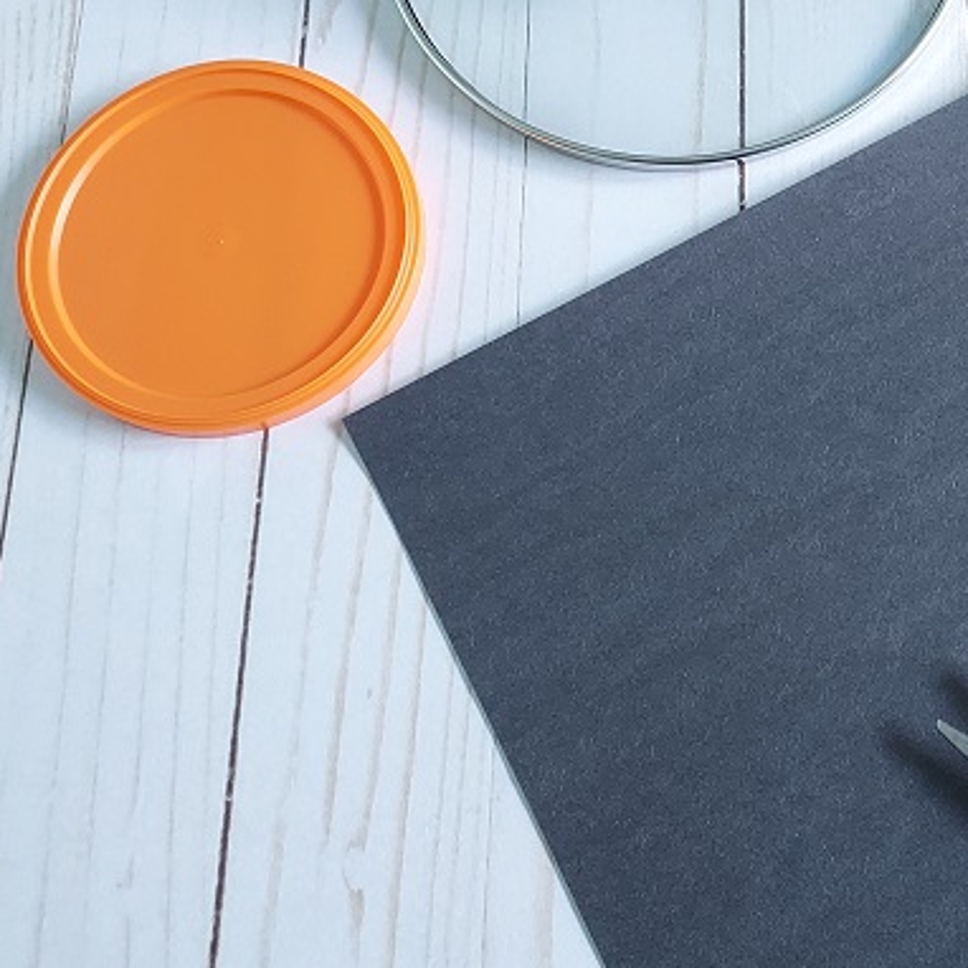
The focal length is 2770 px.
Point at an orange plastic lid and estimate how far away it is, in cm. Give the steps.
Location: (219, 249)
Opposite edges: (31, 335), (406, 163)
Size in the image = sqrt((406 - 31)**2 + (335 - 163)**2) = 413 px
True size ~ 10.9 cm
Depth = focal length * true size / size in the image = 2770 * 10.9 / 413 = 73.1 cm
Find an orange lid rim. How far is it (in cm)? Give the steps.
Location: (305, 373)
Opposite edges: (26, 318), (416, 201)
Size in the image = sqrt((416 - 26)**2 + (318 - 201)**2) = 407 px
True size ~ 10.7 cm
Depth = focal length * true size / size in the image = 2770 * 10.7 / 407 = 72.8 cm
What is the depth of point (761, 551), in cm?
71.3
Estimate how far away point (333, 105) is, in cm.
74.4
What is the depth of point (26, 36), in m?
0.766
